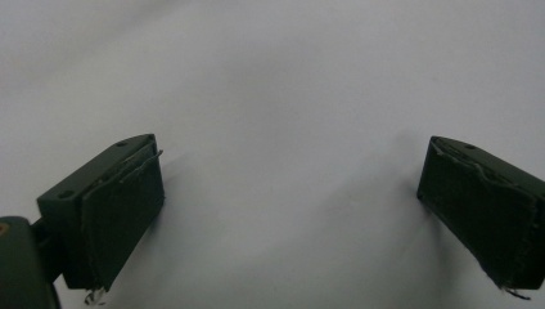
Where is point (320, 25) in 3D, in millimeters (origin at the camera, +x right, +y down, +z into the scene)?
(23, -62, 134)

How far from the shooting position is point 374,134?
11.1 cm

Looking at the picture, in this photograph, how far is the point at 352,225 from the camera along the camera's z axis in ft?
0.316

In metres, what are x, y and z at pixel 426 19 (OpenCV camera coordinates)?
(0.076, -0.067, 0.137)

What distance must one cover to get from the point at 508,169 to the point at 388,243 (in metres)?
0.045

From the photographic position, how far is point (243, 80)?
0.119 m

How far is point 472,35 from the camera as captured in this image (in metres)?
0.134

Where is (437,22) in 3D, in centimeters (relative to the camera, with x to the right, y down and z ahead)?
(8.2, -6.5, 13.7)

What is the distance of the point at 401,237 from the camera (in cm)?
9.6

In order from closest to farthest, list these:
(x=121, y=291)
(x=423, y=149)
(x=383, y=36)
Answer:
(x=121, y=291) → (x=423, y=149) → (x=383, y=36)

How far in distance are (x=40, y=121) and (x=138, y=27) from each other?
0.058 metres

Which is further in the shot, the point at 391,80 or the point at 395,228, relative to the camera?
the point at 391,80

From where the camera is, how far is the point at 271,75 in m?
0.121

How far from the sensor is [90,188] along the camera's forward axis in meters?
0.061

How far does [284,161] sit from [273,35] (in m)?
0.064

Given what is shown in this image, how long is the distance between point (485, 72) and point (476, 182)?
0.090 metres

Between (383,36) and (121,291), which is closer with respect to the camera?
(121,291)

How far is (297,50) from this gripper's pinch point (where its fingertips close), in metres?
0.051

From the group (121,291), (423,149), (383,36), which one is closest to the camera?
(121,291)

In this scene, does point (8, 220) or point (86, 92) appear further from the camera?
point (86, 92)

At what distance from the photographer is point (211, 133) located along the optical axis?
109 millimetres

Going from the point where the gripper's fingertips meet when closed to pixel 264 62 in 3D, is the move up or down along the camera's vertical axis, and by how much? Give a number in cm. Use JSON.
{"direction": "up", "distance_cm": 4.3}

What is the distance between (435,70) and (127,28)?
142 millimetres

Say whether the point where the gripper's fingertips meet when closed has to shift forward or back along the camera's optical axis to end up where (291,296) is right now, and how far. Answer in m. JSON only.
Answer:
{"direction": "back", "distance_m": 0.024}

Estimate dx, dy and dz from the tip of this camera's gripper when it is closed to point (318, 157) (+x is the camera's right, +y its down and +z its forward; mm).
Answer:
(7, -1, -5)

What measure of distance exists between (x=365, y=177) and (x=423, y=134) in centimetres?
3.1

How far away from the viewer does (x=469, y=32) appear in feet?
0.441
